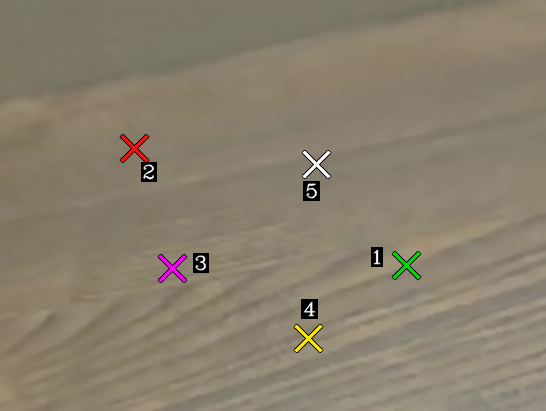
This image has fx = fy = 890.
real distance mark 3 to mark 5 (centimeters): 11
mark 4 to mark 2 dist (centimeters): 20
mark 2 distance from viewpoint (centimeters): 52
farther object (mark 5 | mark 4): mark 5
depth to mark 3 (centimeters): 42
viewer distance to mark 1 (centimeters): 40
